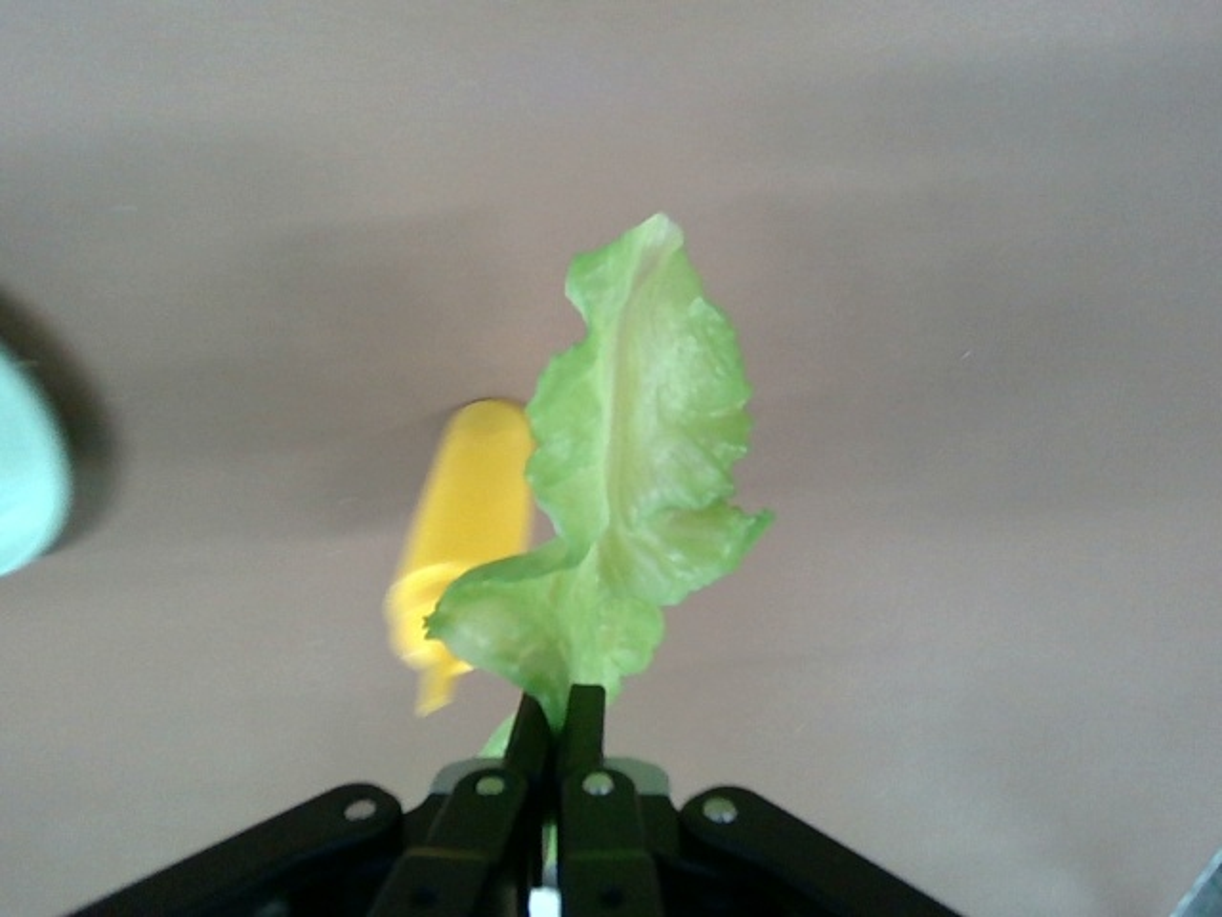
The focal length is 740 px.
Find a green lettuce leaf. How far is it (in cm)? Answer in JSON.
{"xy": [638, 419], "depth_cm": 15.3}
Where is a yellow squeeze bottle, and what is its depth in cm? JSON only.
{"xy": [472, 511], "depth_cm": 30.6}
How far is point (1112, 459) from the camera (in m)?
0.423
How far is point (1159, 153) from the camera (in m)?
0.333
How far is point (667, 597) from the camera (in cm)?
16.0
